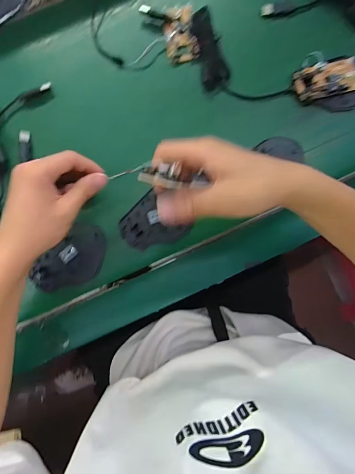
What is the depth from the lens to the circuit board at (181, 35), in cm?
45.3
